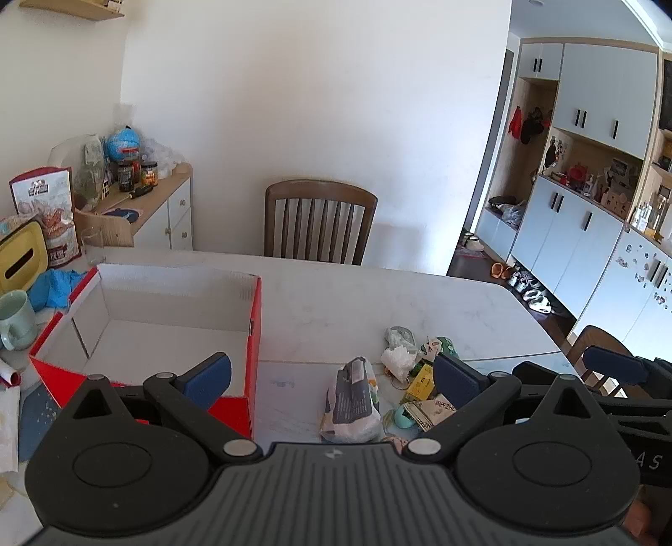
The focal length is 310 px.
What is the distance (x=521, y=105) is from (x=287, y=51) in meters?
2.695

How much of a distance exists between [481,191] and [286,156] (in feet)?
8.230

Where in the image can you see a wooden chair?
(319, 223)

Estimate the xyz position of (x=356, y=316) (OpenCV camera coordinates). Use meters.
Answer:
(0.043, 0.068, 0.579)

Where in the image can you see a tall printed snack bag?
(45, 210)

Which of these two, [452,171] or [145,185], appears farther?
[452,171]

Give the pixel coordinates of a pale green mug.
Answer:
[16,318]

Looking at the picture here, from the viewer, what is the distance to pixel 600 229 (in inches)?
62.30

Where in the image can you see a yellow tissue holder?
[21,256]

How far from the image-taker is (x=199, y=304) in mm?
454

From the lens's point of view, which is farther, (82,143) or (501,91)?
(501,91)

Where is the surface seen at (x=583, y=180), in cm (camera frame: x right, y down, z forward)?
(213.3, -84.6, 195.3)

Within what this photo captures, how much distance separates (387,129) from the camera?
1192 millimetres

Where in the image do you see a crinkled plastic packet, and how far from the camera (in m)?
[351,403], 0.357 m

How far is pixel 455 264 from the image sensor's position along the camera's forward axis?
105.55 inches

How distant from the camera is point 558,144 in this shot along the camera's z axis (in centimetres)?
203.0

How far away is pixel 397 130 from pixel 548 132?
6.067ft

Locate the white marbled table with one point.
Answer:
(336,294)

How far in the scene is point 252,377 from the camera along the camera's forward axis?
339 mm

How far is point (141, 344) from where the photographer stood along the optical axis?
0.421 m

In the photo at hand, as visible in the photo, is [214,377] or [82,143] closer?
[214,377]

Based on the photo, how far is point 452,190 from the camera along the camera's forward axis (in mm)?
1385

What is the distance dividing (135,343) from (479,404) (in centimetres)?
49.7
